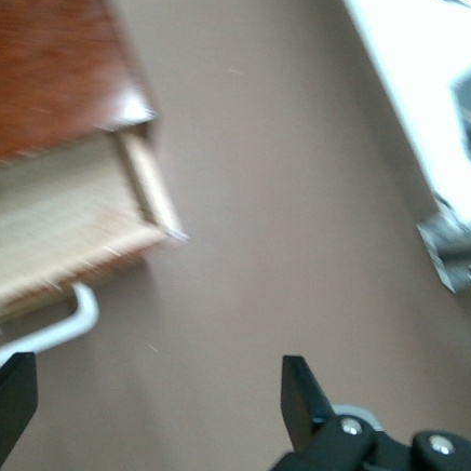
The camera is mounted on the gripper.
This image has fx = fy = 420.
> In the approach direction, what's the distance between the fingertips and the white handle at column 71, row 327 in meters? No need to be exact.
0.15 m
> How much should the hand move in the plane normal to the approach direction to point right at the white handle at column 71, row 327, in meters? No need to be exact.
0.08 m to the left; 0.04 m down
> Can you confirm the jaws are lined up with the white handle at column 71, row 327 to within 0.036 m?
No
